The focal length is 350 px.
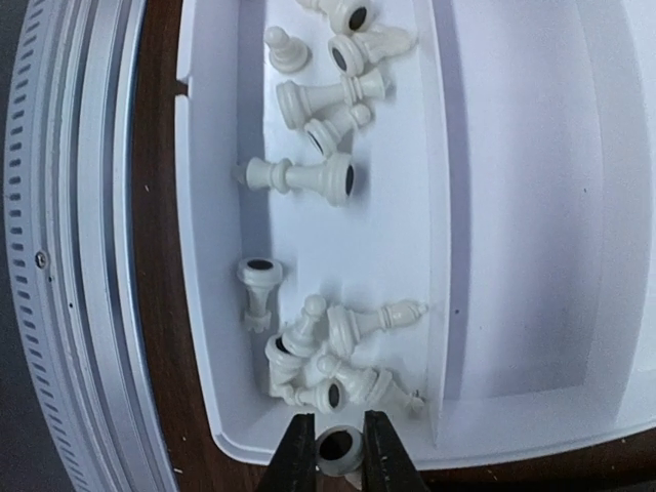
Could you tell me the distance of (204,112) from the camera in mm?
108

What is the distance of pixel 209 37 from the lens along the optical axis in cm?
10.6

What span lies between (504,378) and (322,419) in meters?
0.081

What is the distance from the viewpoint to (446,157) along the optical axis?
11.9 cm

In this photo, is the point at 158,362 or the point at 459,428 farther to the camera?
the point at 158,362

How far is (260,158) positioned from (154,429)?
6.62 inches

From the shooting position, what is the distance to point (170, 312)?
0.155 metres

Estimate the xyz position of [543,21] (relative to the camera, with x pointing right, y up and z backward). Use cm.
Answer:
(9.2, 9.7, -11.1)

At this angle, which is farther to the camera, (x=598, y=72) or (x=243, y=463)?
(x=243, y=463)

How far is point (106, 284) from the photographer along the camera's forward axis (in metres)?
0.158

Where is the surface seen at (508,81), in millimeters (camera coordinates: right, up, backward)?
(71, 65, -118)

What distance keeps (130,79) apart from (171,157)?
52 millimetres

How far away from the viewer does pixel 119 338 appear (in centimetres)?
16.2

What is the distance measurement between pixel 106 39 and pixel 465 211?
20.4cm

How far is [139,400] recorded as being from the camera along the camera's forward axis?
16.6 cm

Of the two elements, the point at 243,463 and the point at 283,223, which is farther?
the point at 243,463

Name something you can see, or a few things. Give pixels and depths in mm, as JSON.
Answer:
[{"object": "metal rail", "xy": [81, 256], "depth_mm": 159}]

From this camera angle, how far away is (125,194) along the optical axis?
150mm
